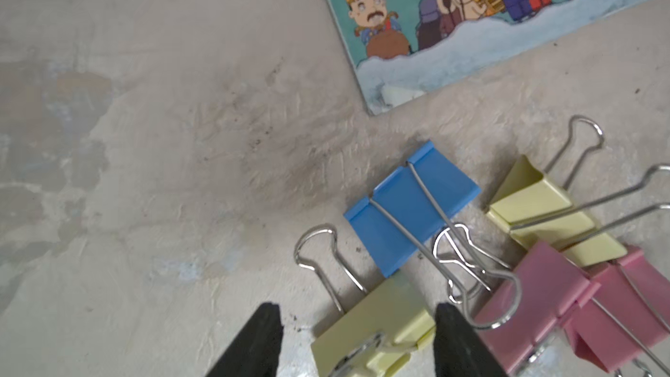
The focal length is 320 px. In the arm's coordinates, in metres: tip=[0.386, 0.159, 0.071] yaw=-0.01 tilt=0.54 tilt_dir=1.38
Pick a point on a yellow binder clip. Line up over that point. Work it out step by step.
Yellow binder clip: at (372, 347)
Where the gripper would land: (347, 266)
Offset right in the picture ≈ 0.009 m
Offset up in the picture ≈ -0.024 m
Picture right, in the arm's axes = (cos(yaw), sin(yaw)) = (cos(-0.01), sin(-0.01)) = (1.000, -0.010)
Picture up, in the arm's axes = (-sin(yaw), cos(yaw)) = (0.010, 1.000)
Move = offset right × picture right + offset up × picture up = 0.009 × (1.000, -0.010) + (-0.024) × (0.010, 1.000) = (0.009, -0.024) m
Goal = tip + move = (0.386, 0.159) + (0.009, -0.024) = (0.395, 0.135) m
Length of the move = √(0.009² + (-0.024)²) = 0.026 m
Lined up before moving (within 0.02 m)? 0.026 ≥ 0.02, so no
